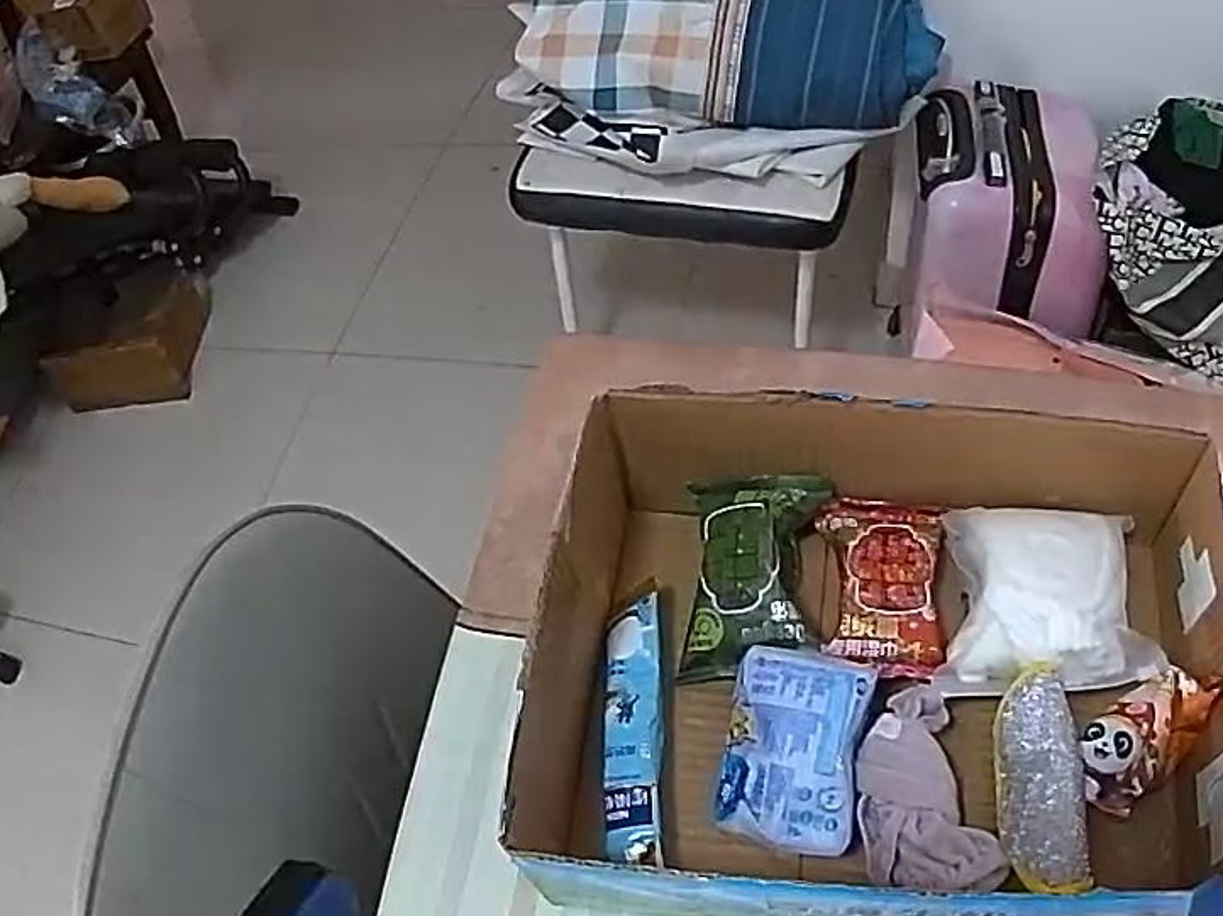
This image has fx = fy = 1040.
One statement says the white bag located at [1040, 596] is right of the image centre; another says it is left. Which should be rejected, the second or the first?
The second.
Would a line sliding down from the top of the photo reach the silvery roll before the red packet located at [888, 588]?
No.
